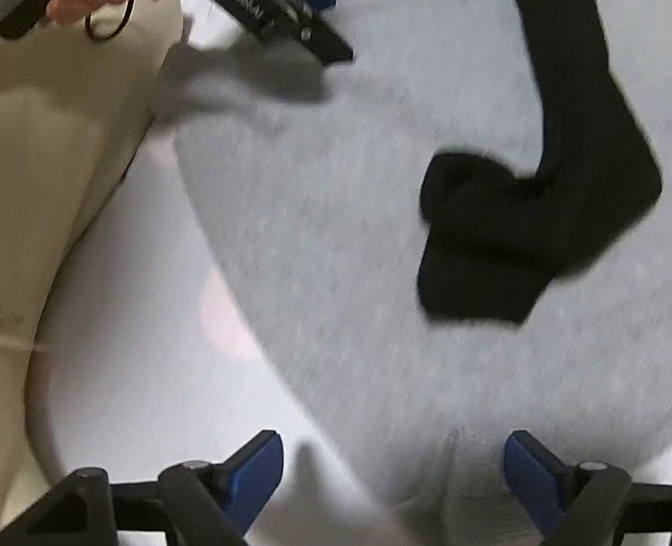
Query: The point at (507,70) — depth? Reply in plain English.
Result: The point at (507,70) appears at a camera distance of 21.8 cm.
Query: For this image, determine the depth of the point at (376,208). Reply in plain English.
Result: The camera is separated from the point at (376,208) by 21.0 cm.
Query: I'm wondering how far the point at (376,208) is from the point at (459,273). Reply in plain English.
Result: A string stretched from the point at (459,273) to the point at (376,208) would measure 5.1 cm.
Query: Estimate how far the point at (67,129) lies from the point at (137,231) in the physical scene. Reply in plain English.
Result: The distance separating the point at (137,231) and the point at (67,129) is roughly 9.3 cm.
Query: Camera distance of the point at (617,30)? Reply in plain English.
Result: The estimated depth of the point at (617,30) from the camera is 20.7 cm.
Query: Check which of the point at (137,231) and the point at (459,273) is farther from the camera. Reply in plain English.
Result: As for the point at (137,231) and the point at (459,273), the farther away is the point at (137,231).
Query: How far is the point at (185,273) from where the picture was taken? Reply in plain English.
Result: The depth at the point at (185,273) is 24.3 cm.
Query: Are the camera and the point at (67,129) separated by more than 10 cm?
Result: Yep.
